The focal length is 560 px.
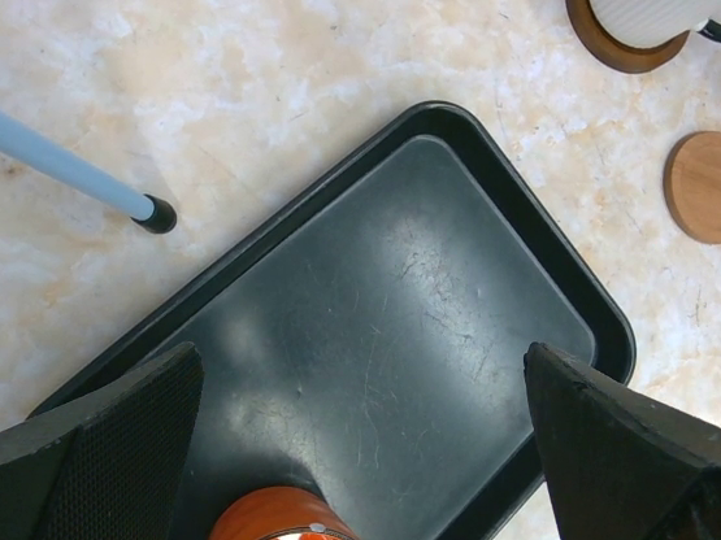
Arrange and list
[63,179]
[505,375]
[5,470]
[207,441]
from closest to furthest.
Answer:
[5,470] → [63,179] → [207,441] → [505,375]

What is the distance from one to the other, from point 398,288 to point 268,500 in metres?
0.151

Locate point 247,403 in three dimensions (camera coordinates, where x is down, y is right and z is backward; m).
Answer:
(0.080, -0.068, -0.336)

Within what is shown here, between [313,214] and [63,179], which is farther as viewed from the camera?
[313,214]

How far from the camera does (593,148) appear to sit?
42.1 cm

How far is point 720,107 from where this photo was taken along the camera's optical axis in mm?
459

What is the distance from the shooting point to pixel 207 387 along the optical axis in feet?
1.084

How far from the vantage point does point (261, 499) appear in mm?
305

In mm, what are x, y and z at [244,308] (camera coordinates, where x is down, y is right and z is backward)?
(23, -70, -340)

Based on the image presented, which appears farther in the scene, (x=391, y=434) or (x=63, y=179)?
(x=391, y=434)

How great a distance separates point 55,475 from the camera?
78 millimetres

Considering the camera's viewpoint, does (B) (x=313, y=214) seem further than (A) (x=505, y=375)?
No

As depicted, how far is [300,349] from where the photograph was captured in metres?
0.347

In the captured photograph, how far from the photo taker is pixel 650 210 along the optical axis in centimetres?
43.0

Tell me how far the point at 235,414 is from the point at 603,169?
12.45 inches

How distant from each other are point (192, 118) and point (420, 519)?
0.953ft

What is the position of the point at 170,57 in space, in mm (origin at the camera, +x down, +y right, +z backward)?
(-129, -115, -343)

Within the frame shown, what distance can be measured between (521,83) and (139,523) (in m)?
0.388

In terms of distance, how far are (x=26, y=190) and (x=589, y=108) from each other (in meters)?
0.383

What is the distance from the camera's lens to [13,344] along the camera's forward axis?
0.306 m

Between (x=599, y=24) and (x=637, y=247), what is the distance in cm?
16.8

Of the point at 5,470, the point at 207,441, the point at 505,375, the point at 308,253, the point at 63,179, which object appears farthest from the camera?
the point at 505,375

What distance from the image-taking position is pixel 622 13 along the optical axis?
0.396m
